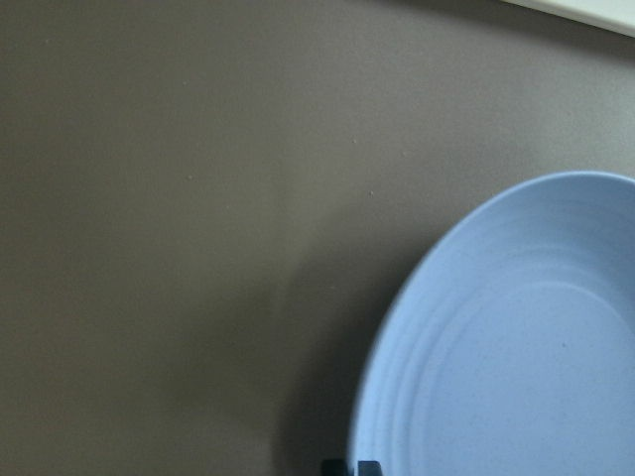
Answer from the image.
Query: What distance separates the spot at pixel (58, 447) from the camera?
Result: approx. 15.9 centimetres
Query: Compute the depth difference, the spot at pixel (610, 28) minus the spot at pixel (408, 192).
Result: approx. 3.3 centimetres
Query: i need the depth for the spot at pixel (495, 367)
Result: approx. 20.4 centimetres
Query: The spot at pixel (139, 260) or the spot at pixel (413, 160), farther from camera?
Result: the spot at pixel (413, 160)
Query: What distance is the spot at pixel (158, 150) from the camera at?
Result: approx. 17.6 centimetres
